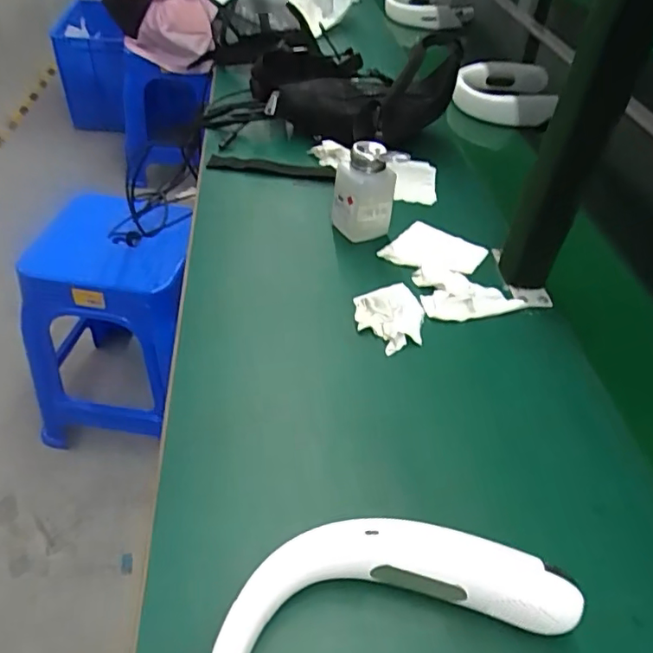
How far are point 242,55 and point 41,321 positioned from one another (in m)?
0.62

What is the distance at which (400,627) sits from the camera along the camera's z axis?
339mm

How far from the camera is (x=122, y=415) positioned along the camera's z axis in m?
1.18

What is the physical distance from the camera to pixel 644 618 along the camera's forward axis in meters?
0.35

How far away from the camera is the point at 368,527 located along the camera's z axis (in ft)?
1.12

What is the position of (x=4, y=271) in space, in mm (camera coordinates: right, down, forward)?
(-967, -168, 1705)

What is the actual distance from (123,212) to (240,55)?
364 mm

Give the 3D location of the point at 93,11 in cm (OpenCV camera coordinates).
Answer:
(-84.0, -114.1, 202.9)

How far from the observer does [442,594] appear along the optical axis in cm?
34.0

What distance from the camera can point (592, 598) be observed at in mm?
357

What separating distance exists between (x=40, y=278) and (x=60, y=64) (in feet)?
6.15

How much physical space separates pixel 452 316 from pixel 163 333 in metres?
0.62

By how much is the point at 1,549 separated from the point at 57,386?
333 millimetres

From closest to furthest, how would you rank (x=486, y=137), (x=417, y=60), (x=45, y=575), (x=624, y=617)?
1. (x=624, y=617)
2. (x=417, y=60)
3. (x=486, y=137)
4. (x=45, y=575)

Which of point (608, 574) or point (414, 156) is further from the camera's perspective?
point (414, 156)

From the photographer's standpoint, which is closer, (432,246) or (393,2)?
(432,246)

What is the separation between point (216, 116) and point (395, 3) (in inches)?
34.01

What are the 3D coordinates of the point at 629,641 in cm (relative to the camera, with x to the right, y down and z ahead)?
(18.8, 19.6, 33.9)

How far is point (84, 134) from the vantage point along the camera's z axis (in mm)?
2412

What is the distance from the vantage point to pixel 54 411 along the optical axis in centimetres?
119.3

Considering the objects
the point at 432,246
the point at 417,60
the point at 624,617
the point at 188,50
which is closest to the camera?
the point at 624,617

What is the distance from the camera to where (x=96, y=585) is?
108.5 centimetres

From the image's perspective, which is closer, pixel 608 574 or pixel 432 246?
pixel 608 574
